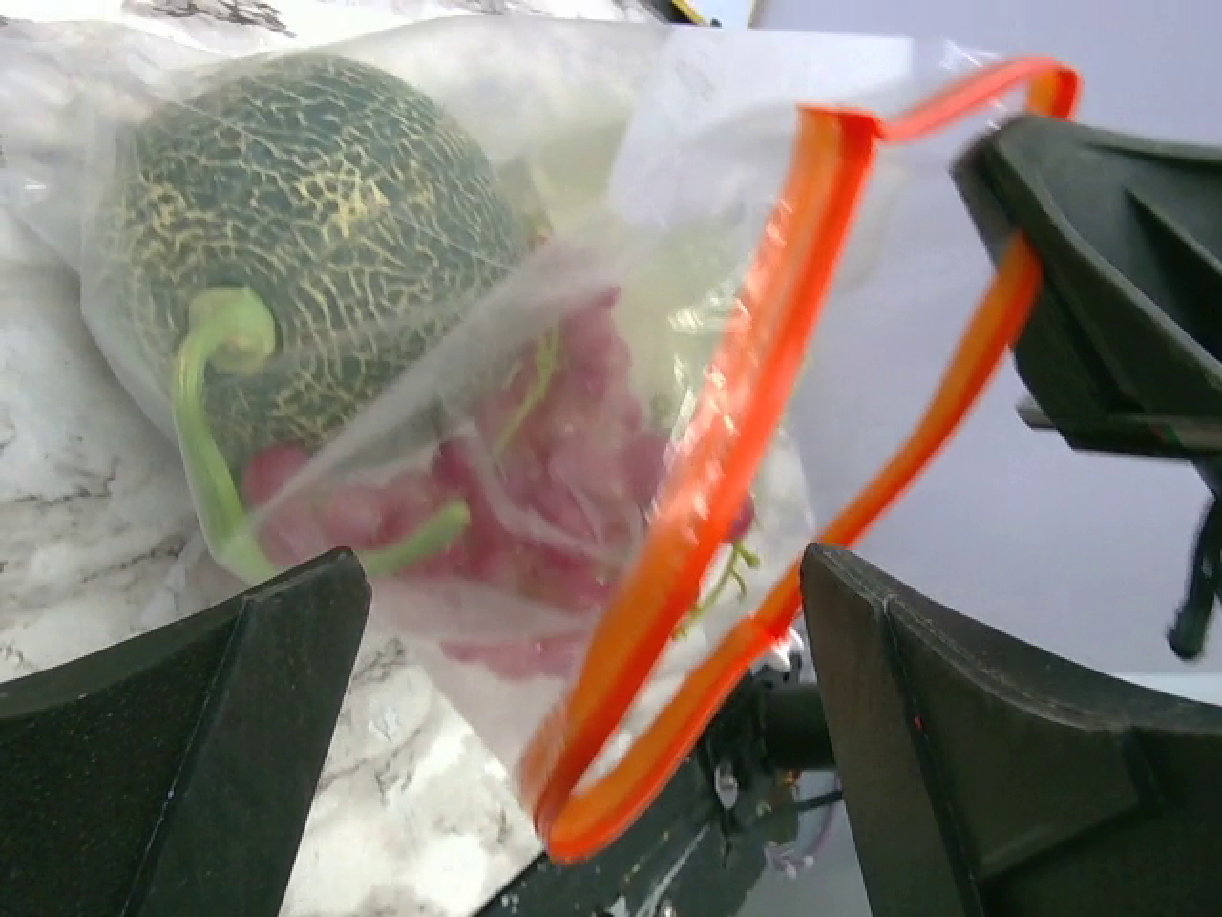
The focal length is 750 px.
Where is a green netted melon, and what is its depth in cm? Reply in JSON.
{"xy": [316, 186], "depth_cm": 18.6}
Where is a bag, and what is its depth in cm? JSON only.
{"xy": [461, 295], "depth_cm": 19.7}
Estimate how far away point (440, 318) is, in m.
0.195
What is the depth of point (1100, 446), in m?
0.199
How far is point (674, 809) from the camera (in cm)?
44.0
